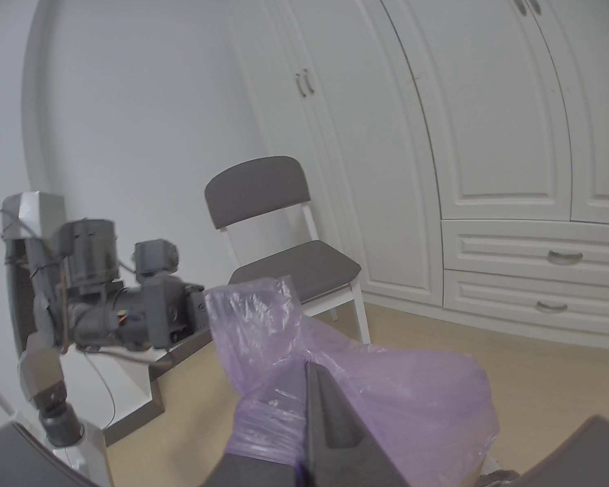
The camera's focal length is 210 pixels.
Estimate the distance from the camera to the spot at pixel 118,169. (Unit: centimeters) A rough figure will do.
78 centimeters
Would the spot at pixel 365,297 be more than 200 centimeters from the camera in this shot? (yes/no)
No
Tell me by how much the spot at pixel 171,372 is farther from the camera than the spot at pixel 383,130. (Unit: centimeters) A rough figure will do.
27 centimeters
How far do you reckon the spot at pixel 383,130 is from the spot at pixel 237,123 in centimeters? A rough figure will do.
91 centimeters
What's the range from the camera to the spot at pixel 242,274 in centimeters? A rough figure will do.
70 centimeters
